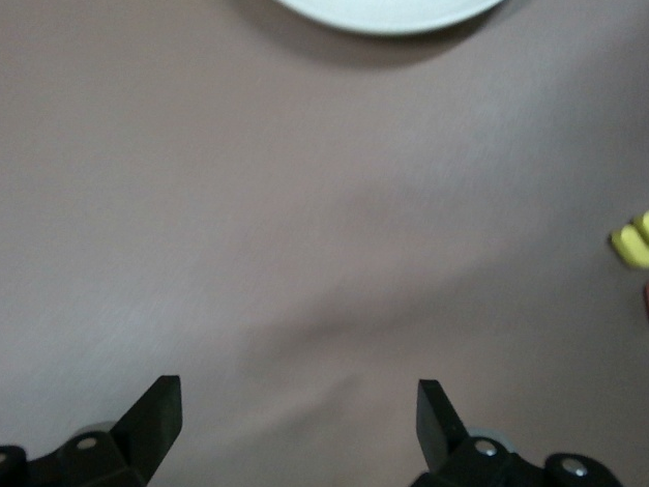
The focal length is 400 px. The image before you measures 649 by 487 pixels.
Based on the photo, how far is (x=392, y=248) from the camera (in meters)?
0.22

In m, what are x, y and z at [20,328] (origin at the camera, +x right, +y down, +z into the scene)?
(-0.170, 0.048, 0.222)

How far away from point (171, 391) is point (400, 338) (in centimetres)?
12.5

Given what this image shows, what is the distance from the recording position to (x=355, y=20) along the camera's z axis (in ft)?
0.68

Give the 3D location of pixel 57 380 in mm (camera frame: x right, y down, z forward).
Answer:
(-149, 77, 221)

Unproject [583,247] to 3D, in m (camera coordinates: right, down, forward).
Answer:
(0.144, 0.002, 0.222)

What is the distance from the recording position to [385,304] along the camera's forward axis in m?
0.22

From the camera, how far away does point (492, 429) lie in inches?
8.57

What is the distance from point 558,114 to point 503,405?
165 millimetres

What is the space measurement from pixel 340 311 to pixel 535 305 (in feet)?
0.36

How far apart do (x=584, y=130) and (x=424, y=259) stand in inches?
4.58

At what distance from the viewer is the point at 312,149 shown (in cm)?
22.5

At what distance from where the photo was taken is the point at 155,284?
223 millimetres

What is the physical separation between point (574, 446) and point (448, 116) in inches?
7.66

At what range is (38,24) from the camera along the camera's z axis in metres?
0.23

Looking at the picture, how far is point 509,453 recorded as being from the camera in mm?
103

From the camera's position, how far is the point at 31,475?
0.324 ft

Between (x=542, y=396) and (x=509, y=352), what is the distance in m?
0.03
